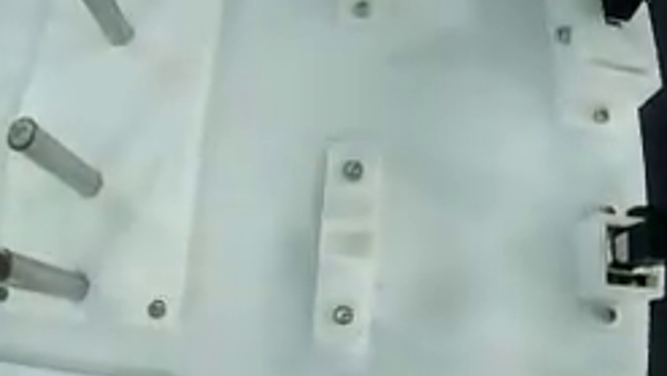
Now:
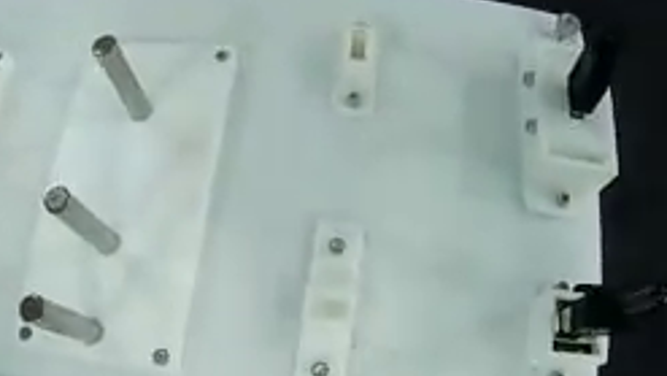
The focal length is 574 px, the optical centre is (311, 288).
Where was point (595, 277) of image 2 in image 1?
[642, 199]
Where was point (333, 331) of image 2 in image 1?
[355, 270]
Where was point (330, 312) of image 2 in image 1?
[350, 248]
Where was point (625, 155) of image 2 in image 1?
[666, 66]
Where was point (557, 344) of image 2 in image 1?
[612, 277]
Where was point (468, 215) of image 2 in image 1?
[499, 132]
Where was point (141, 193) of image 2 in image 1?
[124, 125]
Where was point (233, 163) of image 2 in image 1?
[228, 85]
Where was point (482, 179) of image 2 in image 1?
[511, 93]
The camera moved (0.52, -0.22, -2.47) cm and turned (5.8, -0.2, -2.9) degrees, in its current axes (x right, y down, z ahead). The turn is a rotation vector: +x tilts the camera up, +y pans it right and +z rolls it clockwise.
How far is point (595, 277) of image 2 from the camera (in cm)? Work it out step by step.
Match in image 1: (642, 199)
Lens distortion: too large to triangulate
Depth by eye ≈ 18.3 cm
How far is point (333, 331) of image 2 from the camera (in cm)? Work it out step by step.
Match in image 1: (355, 270)
Lens distortion: small
With the camera's turn undone = (355, 270) rotated by (-5.8, 0.2, 2.9) degrees = (356, 330)
Disparity in x = 356 - 333 = 23 px
Pixels from centre = 356 - 311 = 45 px
Depth = (focal length × move right - pixels from centre × move ahead) / disparity = (574 × 0.52 - 45 × (-2.47)) / 23 = (298.48 - (-111.15)) / 23 = 409.63 / 23 = 17.8 cm
